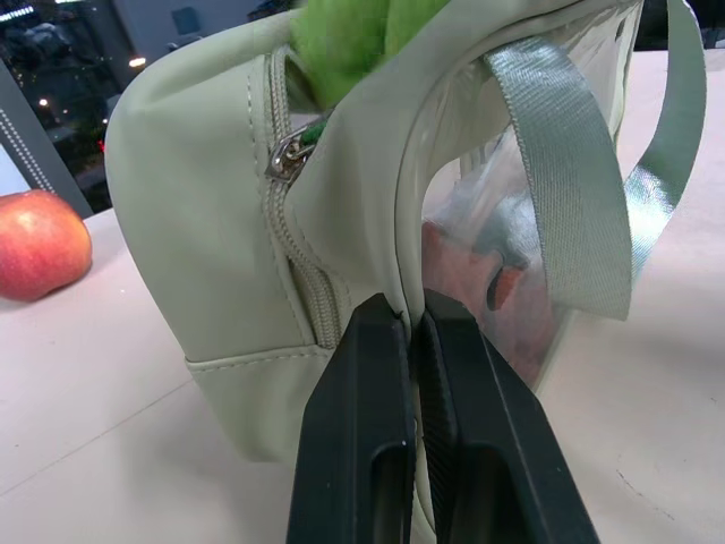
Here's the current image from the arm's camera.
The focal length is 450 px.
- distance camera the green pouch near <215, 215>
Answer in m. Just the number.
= 0.112
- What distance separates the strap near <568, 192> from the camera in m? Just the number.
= 0.084
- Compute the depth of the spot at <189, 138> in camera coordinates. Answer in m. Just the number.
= 0.109
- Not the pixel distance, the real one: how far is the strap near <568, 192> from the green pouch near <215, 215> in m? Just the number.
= 0.080
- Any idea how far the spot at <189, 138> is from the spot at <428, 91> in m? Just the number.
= 0.062
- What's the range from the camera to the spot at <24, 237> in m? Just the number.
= 0.340
